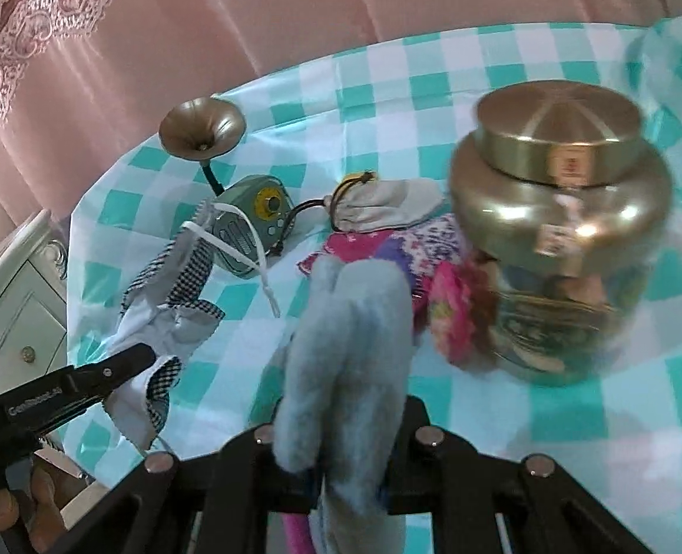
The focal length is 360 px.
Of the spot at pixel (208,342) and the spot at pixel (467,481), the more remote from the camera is the spot at pixel (208,342).
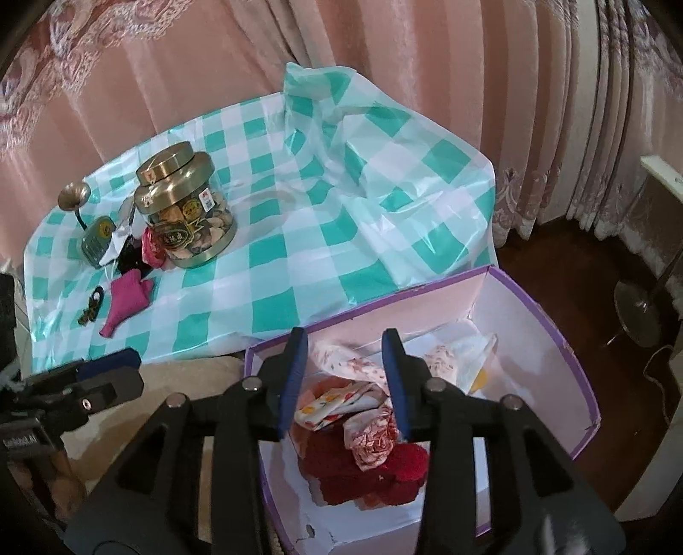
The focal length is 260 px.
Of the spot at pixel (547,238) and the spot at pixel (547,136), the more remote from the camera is the spot at pixel (547,238).
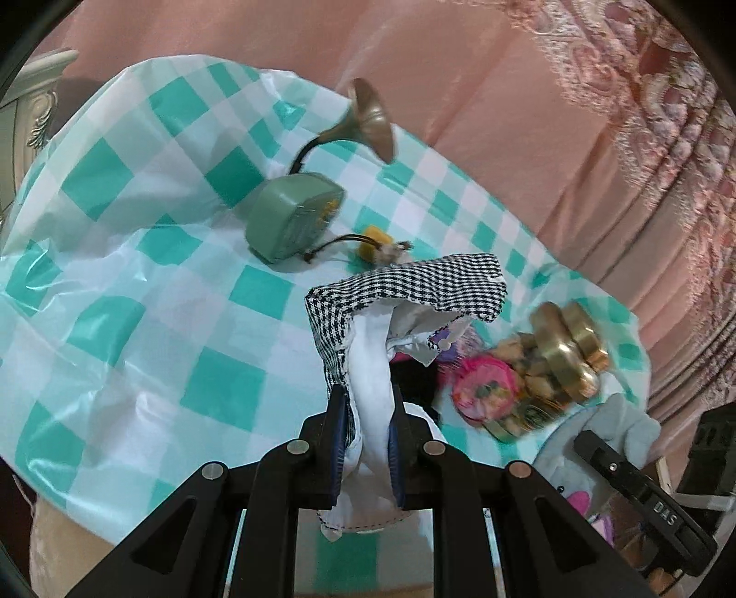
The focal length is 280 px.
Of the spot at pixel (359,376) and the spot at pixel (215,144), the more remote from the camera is the spot at pixel (215,144).
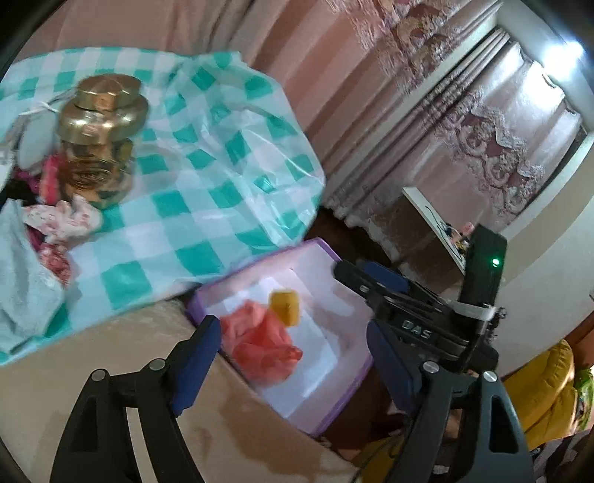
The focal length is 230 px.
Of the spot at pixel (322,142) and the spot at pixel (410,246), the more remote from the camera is the spot at pixel (410,246).
